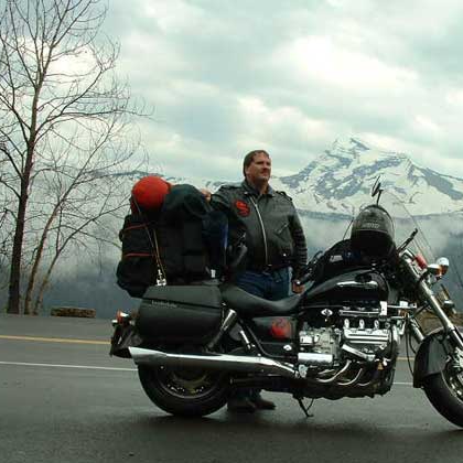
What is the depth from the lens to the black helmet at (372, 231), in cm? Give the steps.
Opposite edges: (372, 204), (372, 258)
Real size across the line of sight ≈ 36.9 cm
Apparent size = 258 - 204 = 54 px
Focal length ≈ 930 px
Depth = focal length × real size / apparent size = 930 × 36.9 / 54 = 635.5 cm
